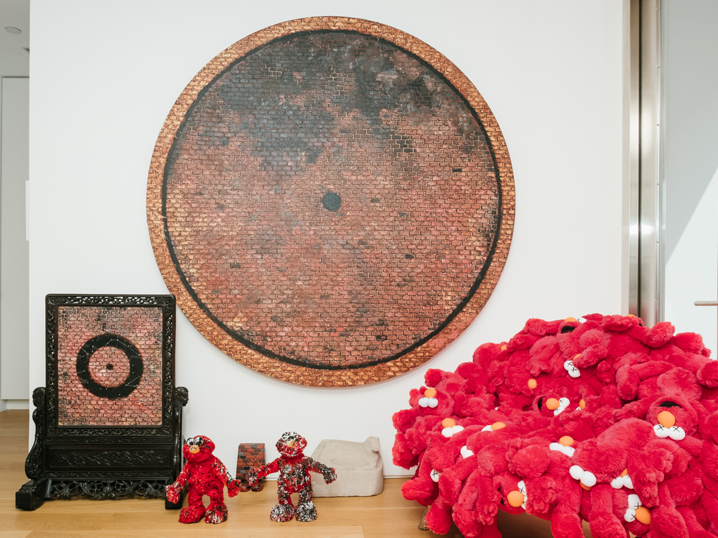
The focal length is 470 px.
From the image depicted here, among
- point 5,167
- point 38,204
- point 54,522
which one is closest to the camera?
point 54,522

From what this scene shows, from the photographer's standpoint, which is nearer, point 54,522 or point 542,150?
point 54,522

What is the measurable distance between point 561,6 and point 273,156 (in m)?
1.46

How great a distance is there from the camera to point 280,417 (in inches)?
79.9

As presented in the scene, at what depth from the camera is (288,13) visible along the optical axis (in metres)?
2.05

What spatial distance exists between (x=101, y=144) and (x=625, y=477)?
7.22ft

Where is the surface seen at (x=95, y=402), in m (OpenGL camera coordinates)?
(-1.06, -0.54, -1.89)

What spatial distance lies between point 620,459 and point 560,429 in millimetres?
262

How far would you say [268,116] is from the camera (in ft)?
6.57

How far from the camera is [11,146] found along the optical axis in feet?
10.1

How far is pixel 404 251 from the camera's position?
6.62ft

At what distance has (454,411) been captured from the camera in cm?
164

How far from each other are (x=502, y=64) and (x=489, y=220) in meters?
0.70

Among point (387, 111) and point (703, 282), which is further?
point (387, 111)

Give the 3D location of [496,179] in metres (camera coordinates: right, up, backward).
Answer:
(0.60, 0.39, -2.05)

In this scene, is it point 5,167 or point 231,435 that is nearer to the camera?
point 231,435

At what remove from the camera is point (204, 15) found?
2.03 m

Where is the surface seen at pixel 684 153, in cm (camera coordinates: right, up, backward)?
(125, 44, -181)

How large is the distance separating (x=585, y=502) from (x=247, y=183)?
1619 millimetres

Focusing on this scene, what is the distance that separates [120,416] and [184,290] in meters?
0.56

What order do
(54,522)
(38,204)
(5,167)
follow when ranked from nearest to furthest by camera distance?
(54,522) < (38,204) < (5,167)

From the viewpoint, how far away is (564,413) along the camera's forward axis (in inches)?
58.7

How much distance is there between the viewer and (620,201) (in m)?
2.13
